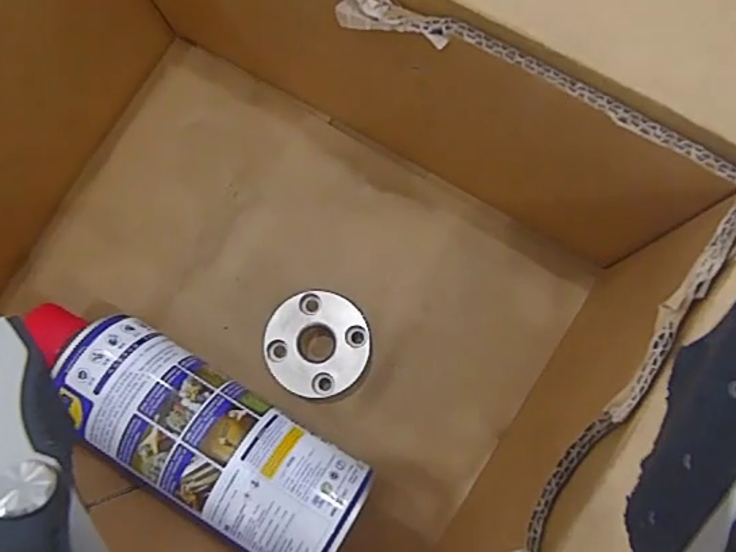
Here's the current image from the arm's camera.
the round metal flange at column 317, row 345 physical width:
5.7 centimetres
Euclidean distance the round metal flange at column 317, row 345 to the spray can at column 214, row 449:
8.5 centimetres
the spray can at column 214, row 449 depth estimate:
29.0 centimetres
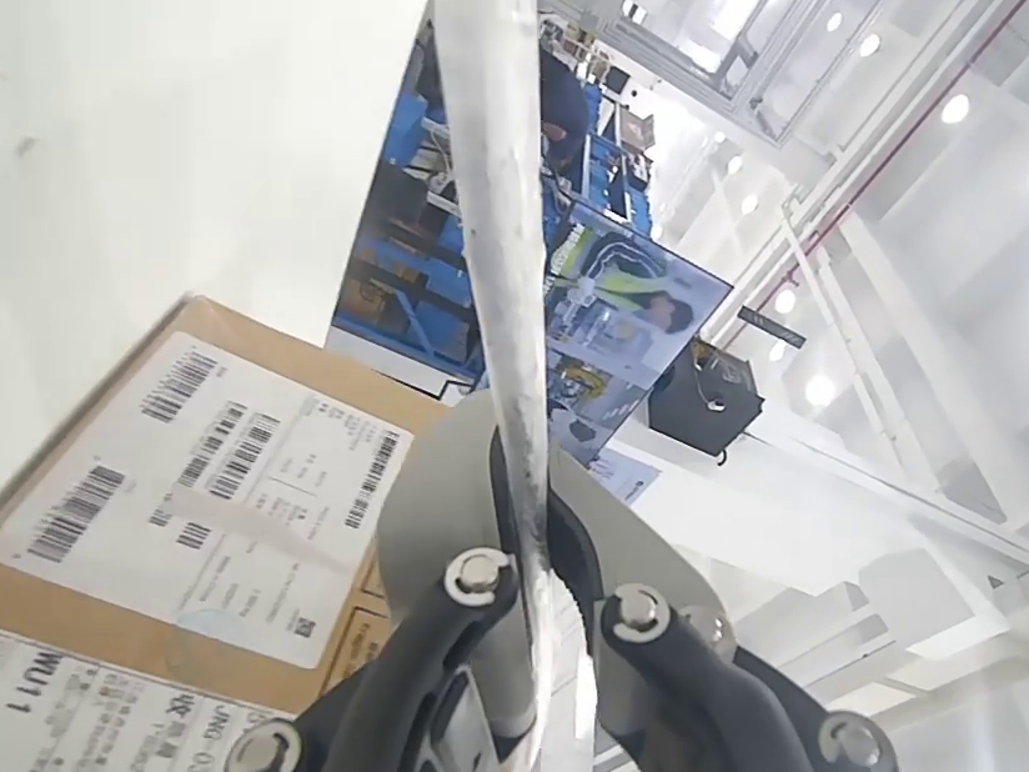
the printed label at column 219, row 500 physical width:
9.4 centimetres
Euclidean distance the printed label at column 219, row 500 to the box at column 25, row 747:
8.2 centimetres
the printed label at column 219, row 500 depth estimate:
19.4 centimetres
